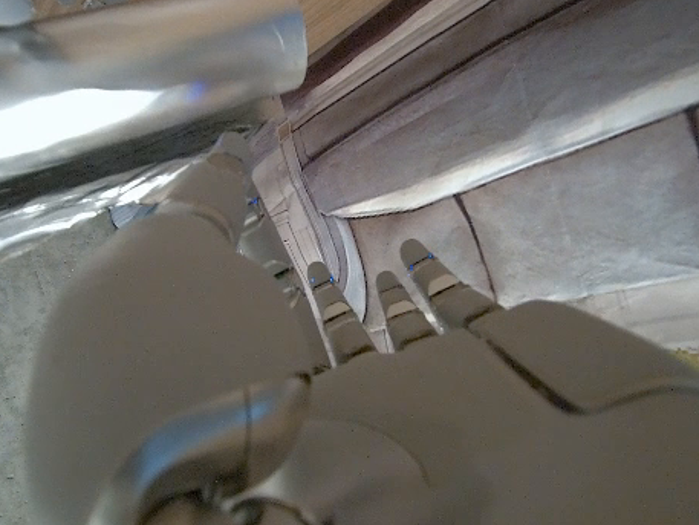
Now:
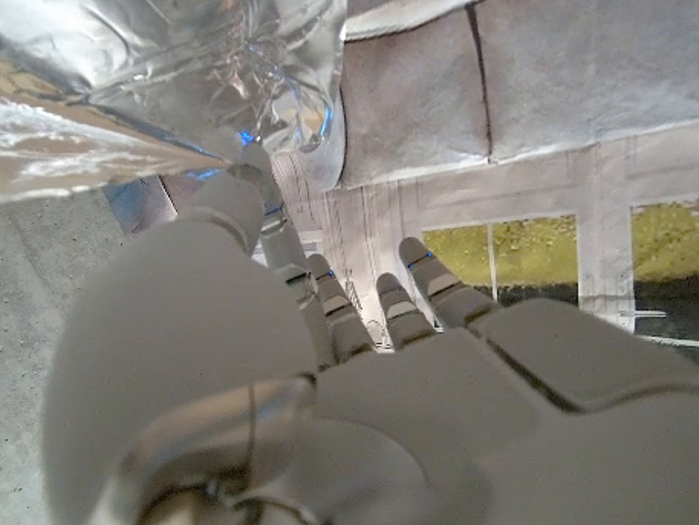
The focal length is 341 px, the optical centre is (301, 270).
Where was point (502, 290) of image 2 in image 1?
hidden
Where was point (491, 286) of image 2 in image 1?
hidden
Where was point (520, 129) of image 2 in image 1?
[519, 283]
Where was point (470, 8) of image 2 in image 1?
[457, 197]
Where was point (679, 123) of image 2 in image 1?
[658, 280]
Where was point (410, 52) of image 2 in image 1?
[414, 225]
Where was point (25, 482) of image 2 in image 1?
out of view
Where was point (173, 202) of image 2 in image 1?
hidden
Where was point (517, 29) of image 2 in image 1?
[498, 210]
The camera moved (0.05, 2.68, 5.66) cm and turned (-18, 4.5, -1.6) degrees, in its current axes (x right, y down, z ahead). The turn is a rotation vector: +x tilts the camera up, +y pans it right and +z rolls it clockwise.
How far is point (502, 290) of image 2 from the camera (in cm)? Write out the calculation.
Match in image 1: hidden, so can't triangulate
Estimated depth ≈ 39.7 cm
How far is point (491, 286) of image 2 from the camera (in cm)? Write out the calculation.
Match in image 1: hidden, so can't triangulate
Estimated depth ≈ 40.3 cm
